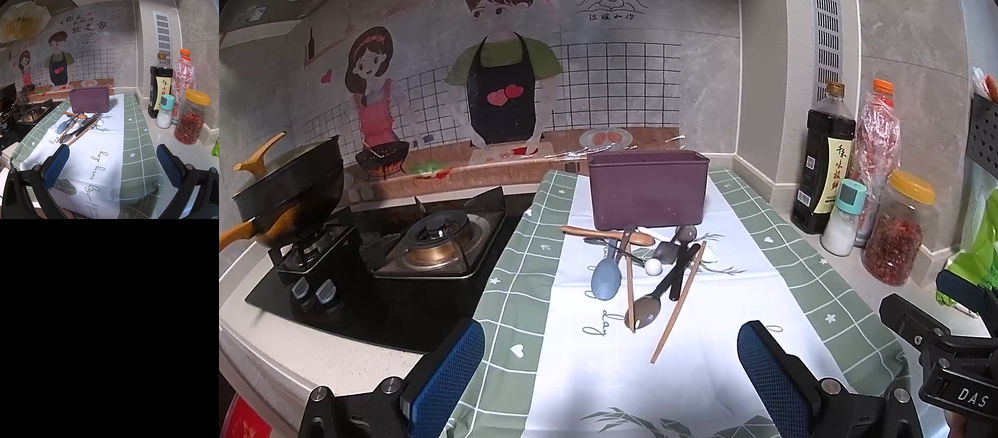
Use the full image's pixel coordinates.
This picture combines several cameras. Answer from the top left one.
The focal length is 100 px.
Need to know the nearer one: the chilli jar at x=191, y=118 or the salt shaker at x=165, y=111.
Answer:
chilli jar
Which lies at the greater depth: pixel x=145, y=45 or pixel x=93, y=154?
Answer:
pixel x=145, y=45
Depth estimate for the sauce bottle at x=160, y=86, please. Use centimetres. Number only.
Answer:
34.9
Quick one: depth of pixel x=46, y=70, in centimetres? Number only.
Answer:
65.5
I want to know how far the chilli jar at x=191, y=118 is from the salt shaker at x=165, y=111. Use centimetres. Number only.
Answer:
10.4
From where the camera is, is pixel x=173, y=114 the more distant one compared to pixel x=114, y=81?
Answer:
no
